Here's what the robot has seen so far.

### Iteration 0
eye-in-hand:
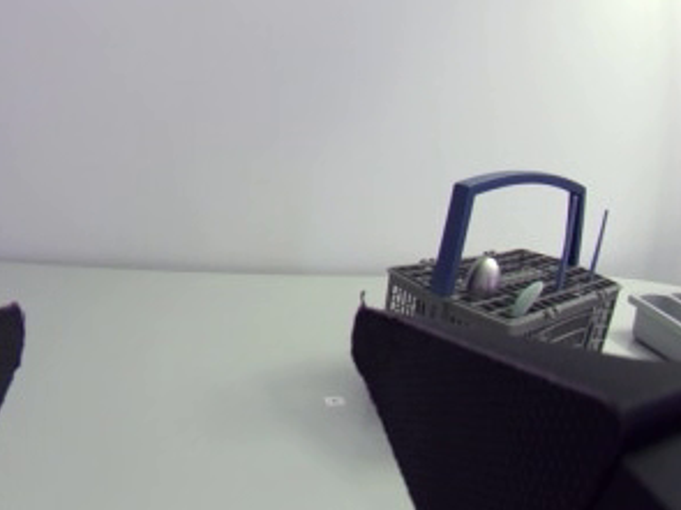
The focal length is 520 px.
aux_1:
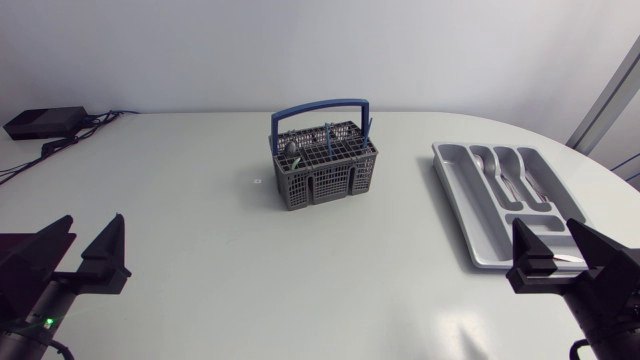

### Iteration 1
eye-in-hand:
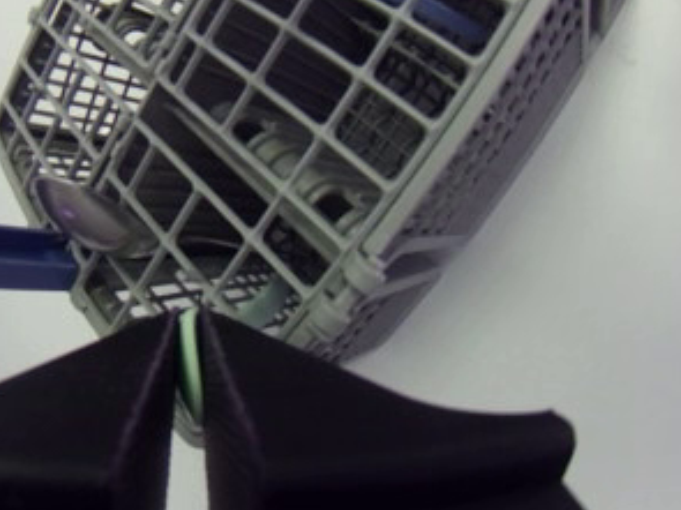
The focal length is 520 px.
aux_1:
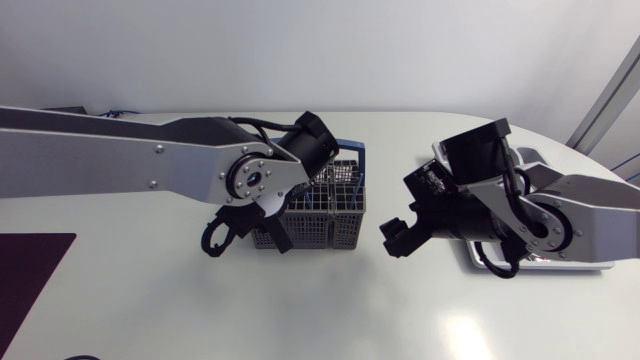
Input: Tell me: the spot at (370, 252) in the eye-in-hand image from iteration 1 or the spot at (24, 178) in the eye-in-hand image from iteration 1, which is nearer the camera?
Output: The spot at (370, 252) in the eye-in-hand image from iteration 1
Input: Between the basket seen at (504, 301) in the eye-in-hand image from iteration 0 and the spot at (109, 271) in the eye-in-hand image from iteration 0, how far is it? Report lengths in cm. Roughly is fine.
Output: 56 cm
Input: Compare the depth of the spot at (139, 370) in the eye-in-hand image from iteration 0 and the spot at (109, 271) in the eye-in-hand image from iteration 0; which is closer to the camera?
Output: The spot at (139, 370) in the eye-in-hand image from iteration 0
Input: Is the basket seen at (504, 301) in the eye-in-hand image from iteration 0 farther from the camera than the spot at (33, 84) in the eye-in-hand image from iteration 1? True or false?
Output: True
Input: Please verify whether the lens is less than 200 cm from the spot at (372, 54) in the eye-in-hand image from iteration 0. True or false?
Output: True
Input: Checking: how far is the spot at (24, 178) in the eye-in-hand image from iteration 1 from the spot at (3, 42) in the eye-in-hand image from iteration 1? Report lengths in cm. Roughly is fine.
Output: 32 cm
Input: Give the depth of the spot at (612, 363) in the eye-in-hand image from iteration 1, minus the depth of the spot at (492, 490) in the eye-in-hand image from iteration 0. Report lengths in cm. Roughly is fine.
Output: 12 cm
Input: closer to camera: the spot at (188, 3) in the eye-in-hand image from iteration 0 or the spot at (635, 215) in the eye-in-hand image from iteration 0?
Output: The spot at (188, 3) in the eye-in-hand image from iteration 0
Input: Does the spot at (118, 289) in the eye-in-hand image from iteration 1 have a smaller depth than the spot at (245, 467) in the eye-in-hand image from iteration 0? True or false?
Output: True
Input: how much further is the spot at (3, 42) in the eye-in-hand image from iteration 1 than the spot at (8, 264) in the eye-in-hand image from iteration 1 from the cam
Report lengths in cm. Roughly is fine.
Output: 24 cm
